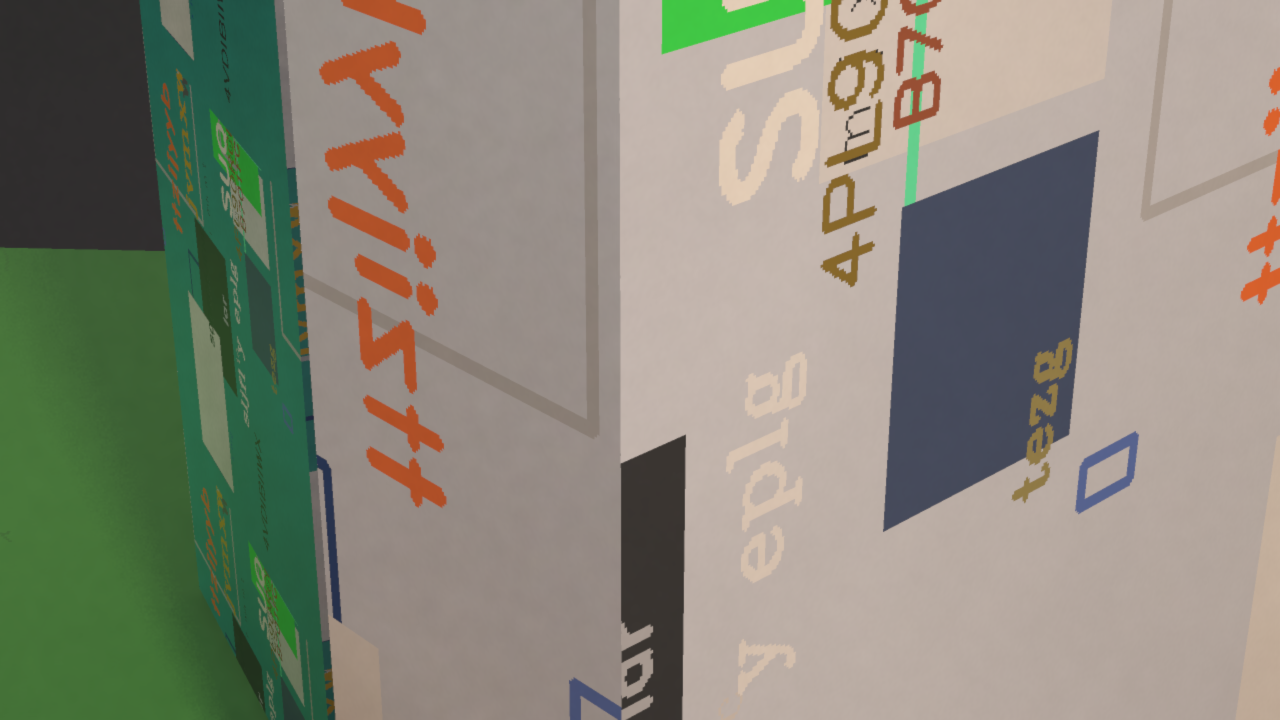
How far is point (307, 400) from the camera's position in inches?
12.23

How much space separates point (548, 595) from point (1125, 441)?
8.9 cm

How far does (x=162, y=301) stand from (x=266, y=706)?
0.178m

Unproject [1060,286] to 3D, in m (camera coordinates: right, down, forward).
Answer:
(0.050, -0.009, 0.262)

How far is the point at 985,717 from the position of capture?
284 millimetres

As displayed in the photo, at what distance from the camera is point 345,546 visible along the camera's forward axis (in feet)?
0.867

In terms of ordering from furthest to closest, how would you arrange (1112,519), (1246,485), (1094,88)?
(1246,485) → (1112,519) → (1094,88)

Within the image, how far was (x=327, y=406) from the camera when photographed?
0.257 meters

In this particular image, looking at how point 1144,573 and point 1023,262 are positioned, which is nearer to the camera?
point 1023,262

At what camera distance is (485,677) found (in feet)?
0.819

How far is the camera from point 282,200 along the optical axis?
30.0cm

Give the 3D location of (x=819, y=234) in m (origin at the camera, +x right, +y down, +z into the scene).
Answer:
(0.018, -0.013, 0.228)

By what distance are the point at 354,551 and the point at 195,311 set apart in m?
0.117

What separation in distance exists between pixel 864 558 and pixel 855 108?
2.19 inches

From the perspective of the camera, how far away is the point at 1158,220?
0.894ft

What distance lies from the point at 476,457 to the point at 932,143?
59 millimetres

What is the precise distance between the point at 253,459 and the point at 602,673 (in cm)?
13.1

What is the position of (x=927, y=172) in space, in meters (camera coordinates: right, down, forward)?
(0.031, -0.020, 0.237)

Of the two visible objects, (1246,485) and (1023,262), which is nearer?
(1023,262)

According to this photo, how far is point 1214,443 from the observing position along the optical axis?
30.2cm

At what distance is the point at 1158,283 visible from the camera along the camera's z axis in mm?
278

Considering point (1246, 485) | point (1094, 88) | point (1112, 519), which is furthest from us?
point (1246, 485)
